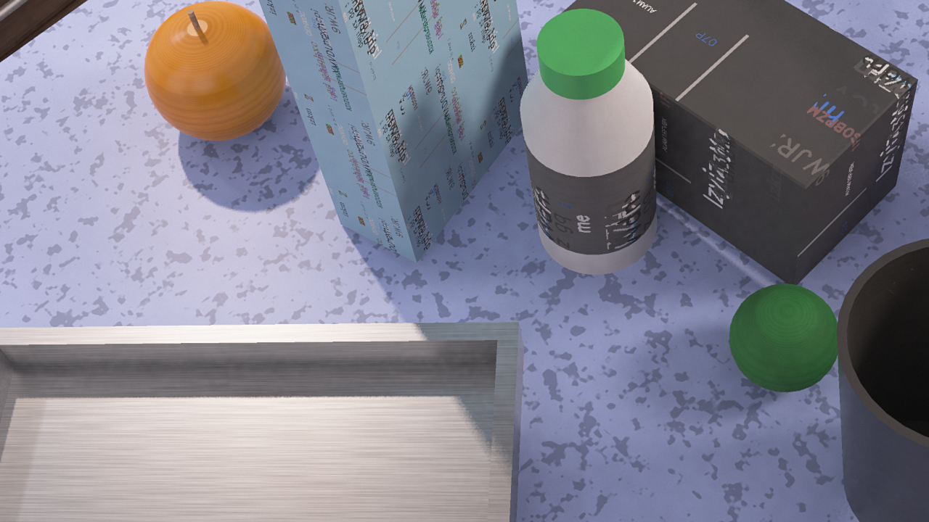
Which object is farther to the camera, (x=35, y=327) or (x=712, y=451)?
(x=35, y=327)

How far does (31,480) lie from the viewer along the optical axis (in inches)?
21.93

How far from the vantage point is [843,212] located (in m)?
0.55

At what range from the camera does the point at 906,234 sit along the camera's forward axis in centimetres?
56.8

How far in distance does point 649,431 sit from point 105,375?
21.8 cm

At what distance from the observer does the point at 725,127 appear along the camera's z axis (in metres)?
0.52

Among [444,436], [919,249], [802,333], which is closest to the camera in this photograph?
[919,249]

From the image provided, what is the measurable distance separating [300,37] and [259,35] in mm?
119

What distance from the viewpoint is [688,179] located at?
0.56 meters

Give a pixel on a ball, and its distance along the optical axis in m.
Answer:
[784,338], 0.509 m

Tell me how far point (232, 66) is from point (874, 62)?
25.6 cm

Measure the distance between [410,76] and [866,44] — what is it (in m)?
0.22

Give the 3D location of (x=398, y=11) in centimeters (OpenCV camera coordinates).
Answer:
(-2.2, -8.5, 49.3)

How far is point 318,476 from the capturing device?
542mm

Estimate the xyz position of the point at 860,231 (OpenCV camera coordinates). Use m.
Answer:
(0.157, -0.012, 0.571)

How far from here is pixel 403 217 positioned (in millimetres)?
562

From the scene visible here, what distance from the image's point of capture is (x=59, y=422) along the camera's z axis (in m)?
0.57
